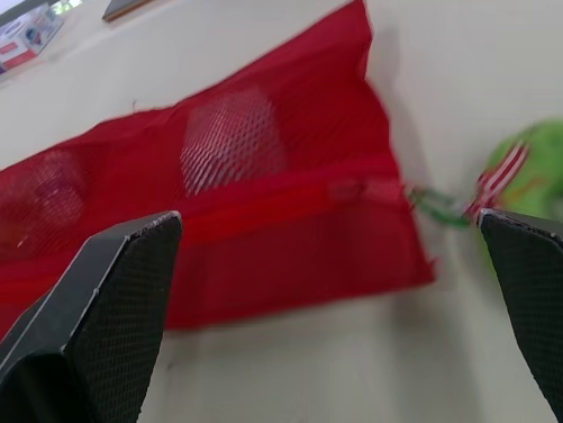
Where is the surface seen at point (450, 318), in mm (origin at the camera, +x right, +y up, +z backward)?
(52, -33, -134)

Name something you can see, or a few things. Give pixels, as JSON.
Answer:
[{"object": "red zip", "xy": [257, 213]}]

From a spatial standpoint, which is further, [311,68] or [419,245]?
[311,68]

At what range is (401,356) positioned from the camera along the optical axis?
13.5 centimetres

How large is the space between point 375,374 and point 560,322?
0.239 feet

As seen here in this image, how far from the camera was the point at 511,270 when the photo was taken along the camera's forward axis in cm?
8.9

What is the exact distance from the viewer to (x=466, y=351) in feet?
0.41

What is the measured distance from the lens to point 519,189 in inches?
5.58

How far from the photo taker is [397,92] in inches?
8.18

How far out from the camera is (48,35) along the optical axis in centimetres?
60.9

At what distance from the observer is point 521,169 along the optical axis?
14.5 centimetres

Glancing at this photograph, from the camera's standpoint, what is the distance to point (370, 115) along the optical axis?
193 mm

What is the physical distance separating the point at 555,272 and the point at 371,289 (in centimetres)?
8.2

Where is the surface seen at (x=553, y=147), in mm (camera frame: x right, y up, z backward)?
(90, 21, -142)

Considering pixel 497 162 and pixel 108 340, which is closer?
pixel 108 340

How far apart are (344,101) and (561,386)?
0.15 metres

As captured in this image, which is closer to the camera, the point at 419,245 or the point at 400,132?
the point at 419,245

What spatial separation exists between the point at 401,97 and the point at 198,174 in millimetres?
102
